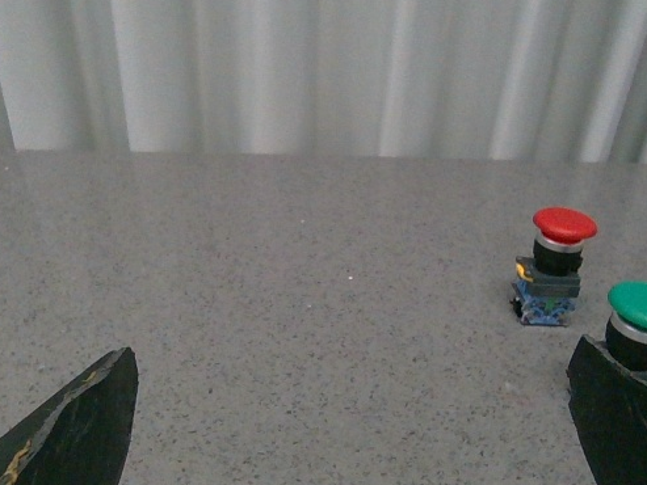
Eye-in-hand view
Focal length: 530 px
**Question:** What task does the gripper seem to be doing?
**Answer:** Possibly picking up or placing push buttons

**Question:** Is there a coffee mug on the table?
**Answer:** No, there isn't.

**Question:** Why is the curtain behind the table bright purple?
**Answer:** The curtain isn't purple; it is a pale white or grey.

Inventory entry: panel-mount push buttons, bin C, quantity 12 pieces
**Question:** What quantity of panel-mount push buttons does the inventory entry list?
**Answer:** 12 pieces

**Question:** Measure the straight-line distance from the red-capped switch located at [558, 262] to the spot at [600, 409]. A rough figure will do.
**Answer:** approx. 276 millimetres

